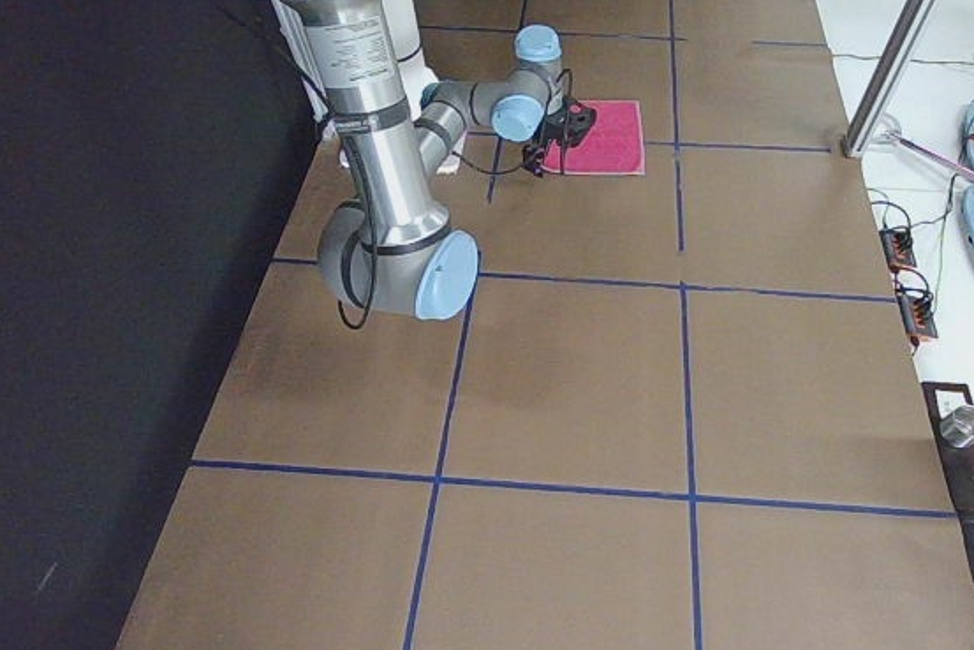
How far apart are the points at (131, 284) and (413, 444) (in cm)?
49.1
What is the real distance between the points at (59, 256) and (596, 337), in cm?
79.4
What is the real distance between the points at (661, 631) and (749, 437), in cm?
33.2
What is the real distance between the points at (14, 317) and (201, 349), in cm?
45.9
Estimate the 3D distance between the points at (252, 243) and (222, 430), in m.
0.465
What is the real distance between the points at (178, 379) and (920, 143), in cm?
171.7
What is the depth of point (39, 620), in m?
0.872
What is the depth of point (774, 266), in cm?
126.8
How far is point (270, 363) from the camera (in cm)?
113.8
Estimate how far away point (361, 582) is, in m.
0.938
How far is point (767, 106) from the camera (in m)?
1.548
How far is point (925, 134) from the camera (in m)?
1.642
